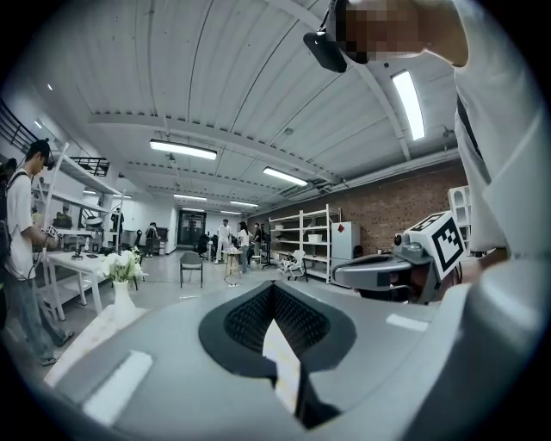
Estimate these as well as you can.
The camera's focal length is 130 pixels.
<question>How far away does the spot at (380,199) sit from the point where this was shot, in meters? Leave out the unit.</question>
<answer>2.45</answer>
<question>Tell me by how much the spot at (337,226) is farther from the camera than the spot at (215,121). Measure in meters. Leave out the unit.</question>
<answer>1.14</answer>
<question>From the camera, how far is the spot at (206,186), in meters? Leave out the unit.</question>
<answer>4.31</answer>
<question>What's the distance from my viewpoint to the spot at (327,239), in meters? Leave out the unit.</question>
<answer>2.99</answer>
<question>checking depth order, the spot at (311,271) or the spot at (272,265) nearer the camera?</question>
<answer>spot at (311,271)</answer>
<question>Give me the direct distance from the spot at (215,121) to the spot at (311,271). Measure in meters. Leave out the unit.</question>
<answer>4.10</answer>
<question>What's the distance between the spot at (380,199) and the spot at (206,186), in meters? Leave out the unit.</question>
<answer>5.28</answer>
